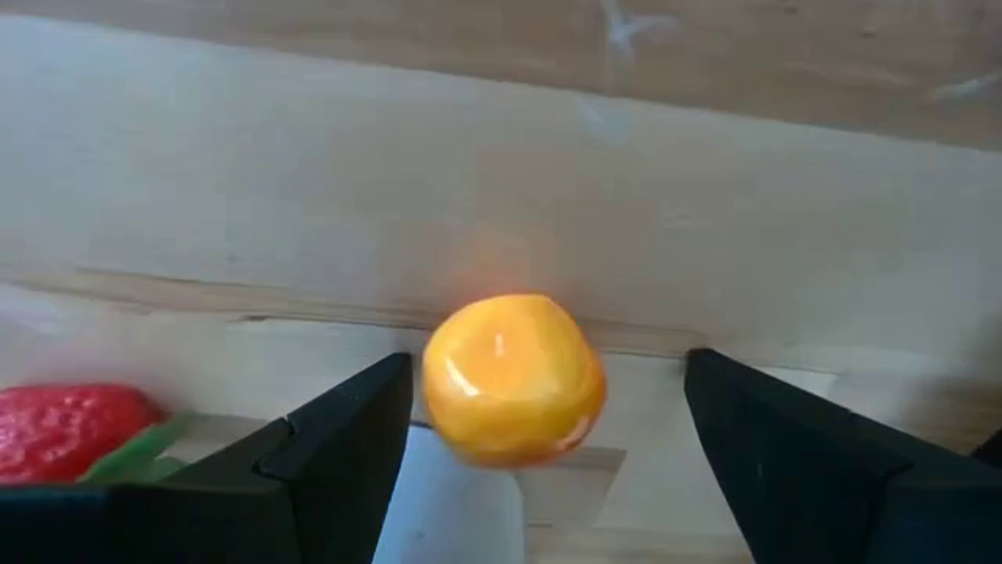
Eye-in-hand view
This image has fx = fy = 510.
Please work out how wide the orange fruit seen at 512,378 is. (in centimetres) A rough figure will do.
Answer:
3
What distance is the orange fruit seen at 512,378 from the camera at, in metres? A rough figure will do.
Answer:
0.08
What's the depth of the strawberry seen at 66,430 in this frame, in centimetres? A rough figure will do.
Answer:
10
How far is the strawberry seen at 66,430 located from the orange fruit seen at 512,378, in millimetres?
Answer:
91
